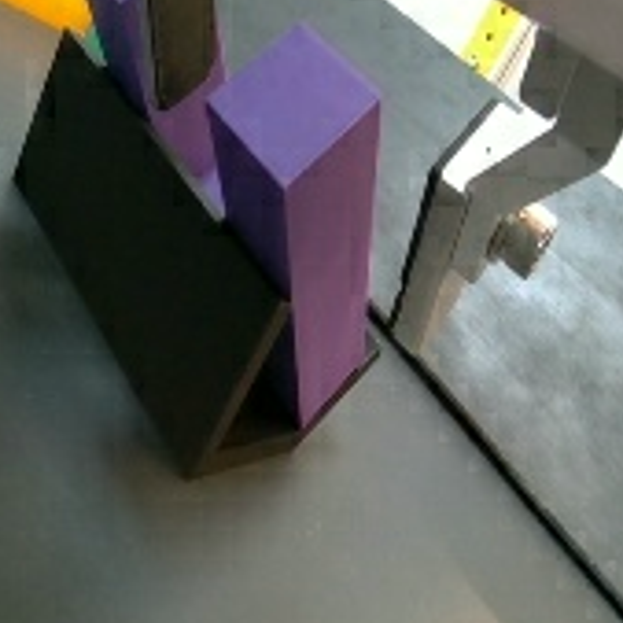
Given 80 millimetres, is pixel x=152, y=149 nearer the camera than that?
No.
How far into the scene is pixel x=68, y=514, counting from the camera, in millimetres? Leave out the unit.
126
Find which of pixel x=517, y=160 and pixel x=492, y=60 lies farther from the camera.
pixel x=492, y=60
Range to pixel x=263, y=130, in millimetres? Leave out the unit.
131
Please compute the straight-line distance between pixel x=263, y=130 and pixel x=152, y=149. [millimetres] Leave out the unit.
55
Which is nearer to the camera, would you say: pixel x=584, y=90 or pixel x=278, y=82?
pixel x=584, y=90
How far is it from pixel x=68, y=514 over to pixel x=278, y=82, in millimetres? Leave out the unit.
90
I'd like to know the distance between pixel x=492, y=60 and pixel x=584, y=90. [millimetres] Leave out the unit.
498
